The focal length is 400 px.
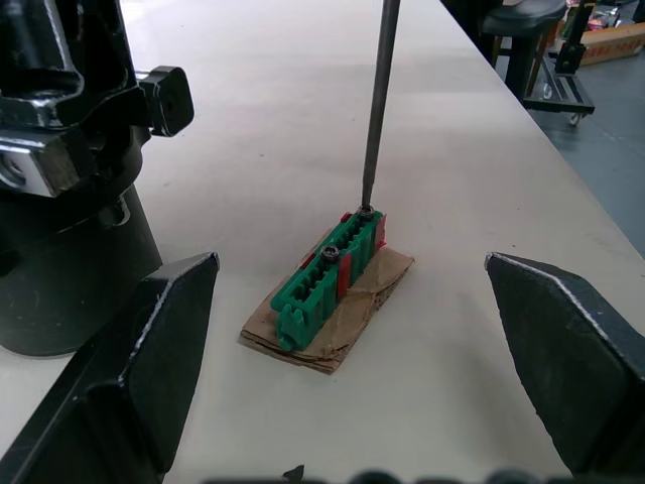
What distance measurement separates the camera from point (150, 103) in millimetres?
79

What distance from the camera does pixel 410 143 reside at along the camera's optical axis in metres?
0.191

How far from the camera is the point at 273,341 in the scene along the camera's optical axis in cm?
10.2

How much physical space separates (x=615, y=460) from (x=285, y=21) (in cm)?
43.4

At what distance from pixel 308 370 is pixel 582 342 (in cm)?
5.9

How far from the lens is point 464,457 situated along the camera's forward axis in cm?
8.2

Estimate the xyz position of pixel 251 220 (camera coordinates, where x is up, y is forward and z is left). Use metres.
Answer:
(0.008, 0.146, 0.026)

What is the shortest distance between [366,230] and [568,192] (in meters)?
0.097

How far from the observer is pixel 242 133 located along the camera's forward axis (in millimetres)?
202

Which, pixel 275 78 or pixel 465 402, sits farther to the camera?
pixel 275 78

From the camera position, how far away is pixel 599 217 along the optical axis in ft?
0.472

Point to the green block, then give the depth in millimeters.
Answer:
[331, 280], 101 millimeters

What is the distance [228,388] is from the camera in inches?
3.73

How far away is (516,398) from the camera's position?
0.300 feet

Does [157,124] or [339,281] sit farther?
[339,281]

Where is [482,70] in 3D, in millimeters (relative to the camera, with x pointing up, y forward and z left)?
(120, 277, -113)

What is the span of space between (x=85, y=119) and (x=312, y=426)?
76 millimetres

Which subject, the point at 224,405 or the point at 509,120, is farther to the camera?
the point at 509,120
